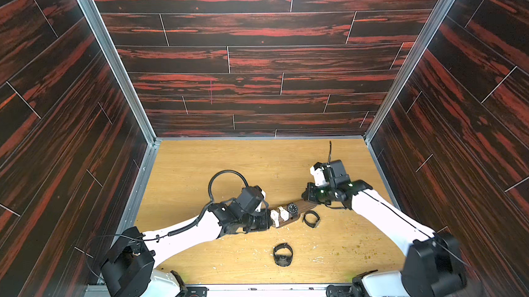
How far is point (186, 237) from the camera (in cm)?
49.3
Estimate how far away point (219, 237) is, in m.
0.577
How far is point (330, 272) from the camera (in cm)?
81.2
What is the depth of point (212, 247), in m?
0.866
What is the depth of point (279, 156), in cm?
114.6
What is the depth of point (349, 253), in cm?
85.1
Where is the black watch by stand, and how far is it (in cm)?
(304, 219), 92.3 cm
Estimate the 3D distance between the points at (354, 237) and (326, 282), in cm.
21.4
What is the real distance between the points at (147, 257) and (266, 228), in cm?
36.4
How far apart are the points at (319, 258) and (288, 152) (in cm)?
52.3
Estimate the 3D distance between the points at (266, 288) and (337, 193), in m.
0.427
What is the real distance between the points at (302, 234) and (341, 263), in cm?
16.7
